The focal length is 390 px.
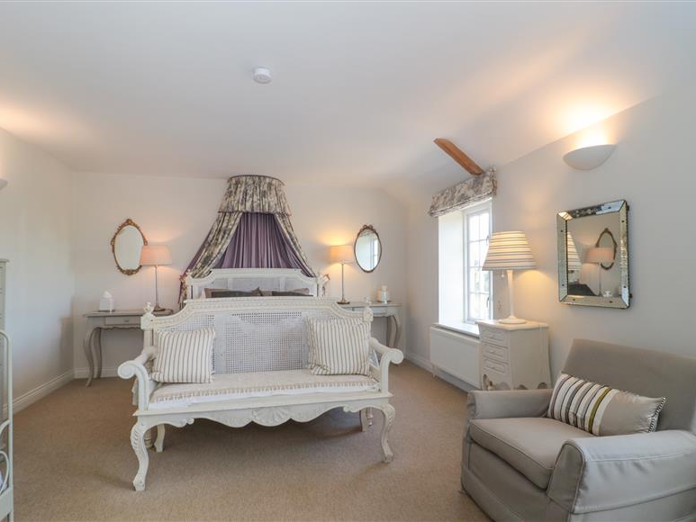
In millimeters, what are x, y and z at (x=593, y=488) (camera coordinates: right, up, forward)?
(944, -874, 1520)

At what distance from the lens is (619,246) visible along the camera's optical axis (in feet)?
8.07

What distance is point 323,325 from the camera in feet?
9.76

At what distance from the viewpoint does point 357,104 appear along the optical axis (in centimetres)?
298

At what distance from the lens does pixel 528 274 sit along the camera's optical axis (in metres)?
3.34

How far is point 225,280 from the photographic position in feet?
15.7

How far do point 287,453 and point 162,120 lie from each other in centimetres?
278

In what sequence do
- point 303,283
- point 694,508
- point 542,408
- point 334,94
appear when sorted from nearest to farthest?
point 694,508 → point 542,408 → point 334,94 → point 303,283

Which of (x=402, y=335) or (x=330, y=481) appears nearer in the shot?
(x=330, y=481)

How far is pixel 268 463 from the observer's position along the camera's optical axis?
102 inches

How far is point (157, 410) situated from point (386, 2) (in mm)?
2535

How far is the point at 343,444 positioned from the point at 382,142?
106 inches

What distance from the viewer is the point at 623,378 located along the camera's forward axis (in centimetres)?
205

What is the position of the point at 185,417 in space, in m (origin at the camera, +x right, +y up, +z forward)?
(-0.98, -0.94, 2.36)

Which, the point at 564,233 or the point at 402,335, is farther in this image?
the point at 402,335

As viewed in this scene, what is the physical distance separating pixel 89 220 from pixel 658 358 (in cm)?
562

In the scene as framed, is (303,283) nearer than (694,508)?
No

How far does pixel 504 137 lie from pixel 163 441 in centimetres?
352

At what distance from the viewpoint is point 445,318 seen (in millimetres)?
4732

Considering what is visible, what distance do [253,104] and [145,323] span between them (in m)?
1.79

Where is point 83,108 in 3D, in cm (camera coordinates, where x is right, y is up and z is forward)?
(-203, 117, 300)

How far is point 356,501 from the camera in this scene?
7.11 feet

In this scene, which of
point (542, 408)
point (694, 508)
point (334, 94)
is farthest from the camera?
point (334, 94)
